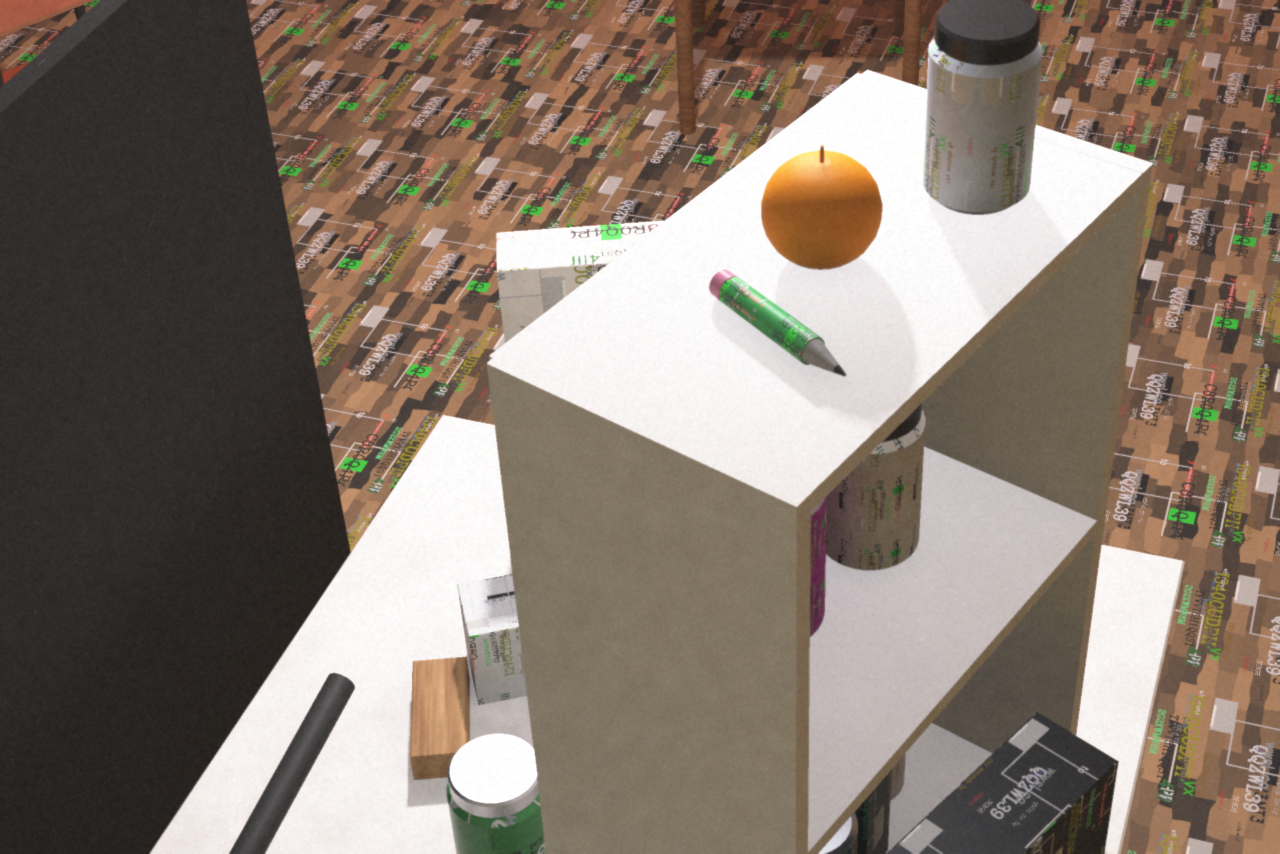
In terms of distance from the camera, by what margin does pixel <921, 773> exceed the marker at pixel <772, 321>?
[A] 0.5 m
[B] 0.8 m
A
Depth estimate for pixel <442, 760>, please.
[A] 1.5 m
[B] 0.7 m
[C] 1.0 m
A
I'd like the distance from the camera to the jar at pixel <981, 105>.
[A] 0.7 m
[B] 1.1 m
B
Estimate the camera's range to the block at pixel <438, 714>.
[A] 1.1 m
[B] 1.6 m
B
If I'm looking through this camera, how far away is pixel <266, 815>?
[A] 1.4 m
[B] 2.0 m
A
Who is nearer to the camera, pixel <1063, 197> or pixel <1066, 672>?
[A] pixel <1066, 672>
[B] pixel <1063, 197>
B
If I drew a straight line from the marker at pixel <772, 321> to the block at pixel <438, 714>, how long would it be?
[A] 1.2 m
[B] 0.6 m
B
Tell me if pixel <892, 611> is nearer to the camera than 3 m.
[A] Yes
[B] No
A
